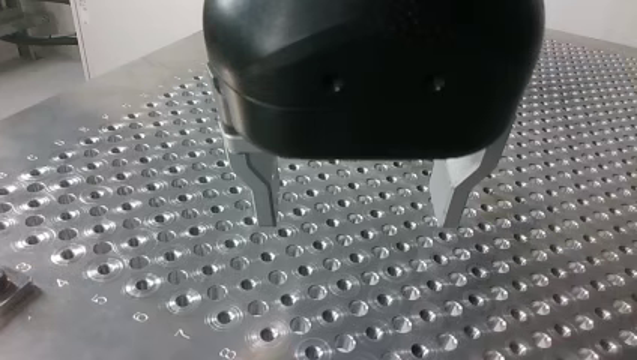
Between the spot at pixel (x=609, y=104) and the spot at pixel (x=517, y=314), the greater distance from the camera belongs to the spot at pixel (x=609, y=104).
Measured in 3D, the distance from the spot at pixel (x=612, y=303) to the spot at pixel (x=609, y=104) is 29.7 cm.
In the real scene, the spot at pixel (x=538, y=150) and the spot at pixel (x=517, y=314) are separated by 17.8 cm, point to point.
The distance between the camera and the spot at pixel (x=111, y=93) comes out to 33.7 cm.
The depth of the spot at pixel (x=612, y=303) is 22.9 cm.
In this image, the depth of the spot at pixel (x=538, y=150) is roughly 35.0 cm.
